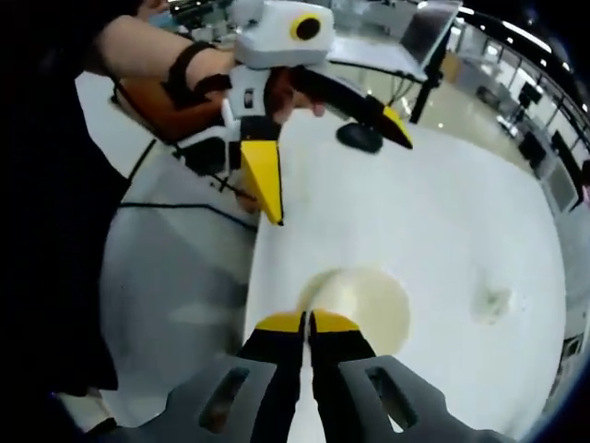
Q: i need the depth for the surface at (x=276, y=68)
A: 0.122 m
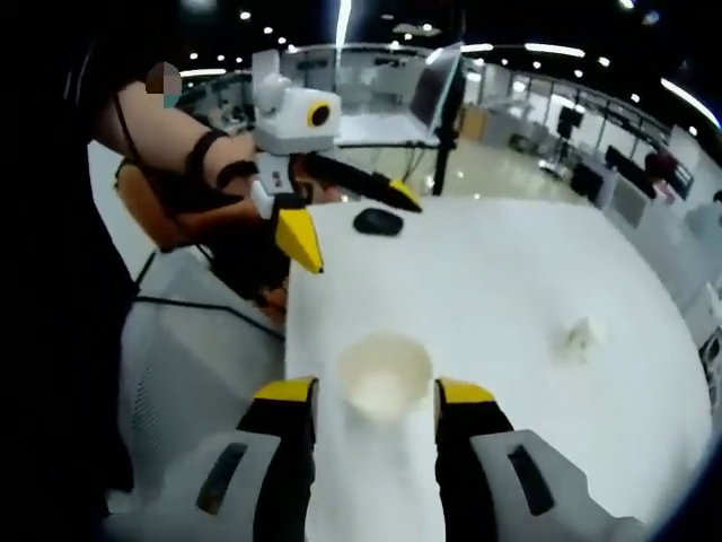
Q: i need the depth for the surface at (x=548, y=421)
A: 0.199 m
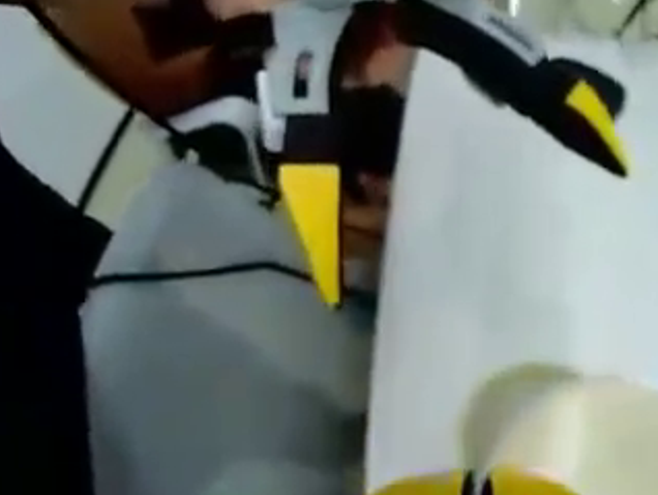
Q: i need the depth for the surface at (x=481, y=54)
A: 0.185 m
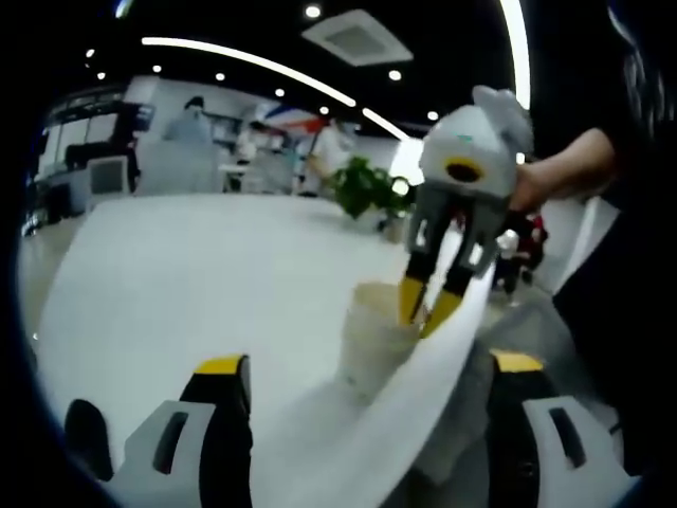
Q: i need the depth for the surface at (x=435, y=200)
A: 0.177 m
